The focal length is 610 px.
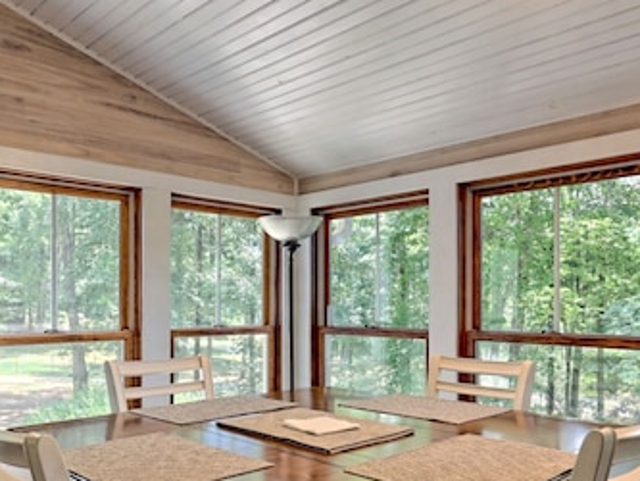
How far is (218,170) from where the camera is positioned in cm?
354

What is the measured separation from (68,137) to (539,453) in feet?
8.15

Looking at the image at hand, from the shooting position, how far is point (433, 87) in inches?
108

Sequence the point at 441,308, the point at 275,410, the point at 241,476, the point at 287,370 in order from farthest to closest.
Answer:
the point at 287,370, the point at 441,308, the point at 275,410, the point at 241,476

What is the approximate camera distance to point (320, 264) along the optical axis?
390cm

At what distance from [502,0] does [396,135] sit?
1.08 m

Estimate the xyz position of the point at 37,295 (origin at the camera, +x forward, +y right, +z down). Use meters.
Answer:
(2.89, -1.34, 0.27)

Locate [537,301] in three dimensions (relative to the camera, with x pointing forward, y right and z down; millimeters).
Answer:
(2831, 1017, 289)

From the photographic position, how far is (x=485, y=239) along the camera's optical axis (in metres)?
3.11

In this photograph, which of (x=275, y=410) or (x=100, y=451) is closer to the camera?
(x=100, y=451)

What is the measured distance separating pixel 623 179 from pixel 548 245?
0.42 meters

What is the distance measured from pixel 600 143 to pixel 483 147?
575 mm

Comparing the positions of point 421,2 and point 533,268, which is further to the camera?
point 533,268

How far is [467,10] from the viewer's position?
7.45 ft

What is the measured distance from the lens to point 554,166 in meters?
2.73

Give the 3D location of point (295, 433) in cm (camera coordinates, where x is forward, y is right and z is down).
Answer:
(171, -7, 56)

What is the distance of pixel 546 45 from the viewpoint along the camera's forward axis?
2.35 metres

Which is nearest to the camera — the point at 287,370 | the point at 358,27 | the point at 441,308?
the point at 358,27

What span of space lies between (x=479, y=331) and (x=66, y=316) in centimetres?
205

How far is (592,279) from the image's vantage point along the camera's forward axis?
8.73 feet

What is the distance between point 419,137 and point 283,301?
137 cm

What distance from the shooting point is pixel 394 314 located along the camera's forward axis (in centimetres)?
348

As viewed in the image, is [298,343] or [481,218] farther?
[298,343]
